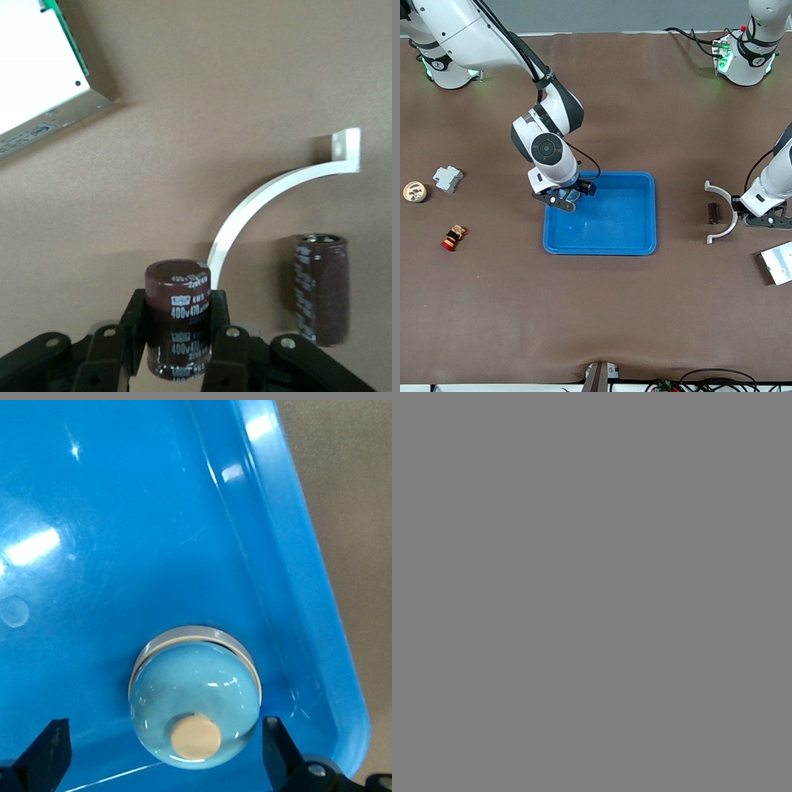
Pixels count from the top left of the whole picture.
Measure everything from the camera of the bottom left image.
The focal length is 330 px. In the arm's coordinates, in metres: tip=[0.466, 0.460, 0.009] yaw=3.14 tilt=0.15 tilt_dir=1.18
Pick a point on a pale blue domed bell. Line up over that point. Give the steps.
Pale blue domed bell: pixel (196, 707)
Going straight down, the gripper lands at: (165, 723)
Error right in the image ~ 0.016 m
Error up in the image ~ 0.025 m
Image right, in the arm's axes = (cos(yaw), sin(yaw)) = (cos(3.14), sin(3.14)) = (-1.000, 0.002)
Image up, in the arm's axes = (-sin(yaw), cos(yaw)) = (-0.002, -1.000)
Move = error right * image right + error up * image up = 0.016 * (-1.000, 0.002) + 0.025 * (-0.002, -1.000) = (-0.016, -0.025) m
New position = tip + move = (0.466, 0.460) + (-0.016, -0.025) = (0.450, 0.435) m
Length of the move = sqrt((-0.016)**2 + (-0.025)**2) = 0.030 m
Lined up already (within 0.02 m)? 0.030 >= 0.02, so no
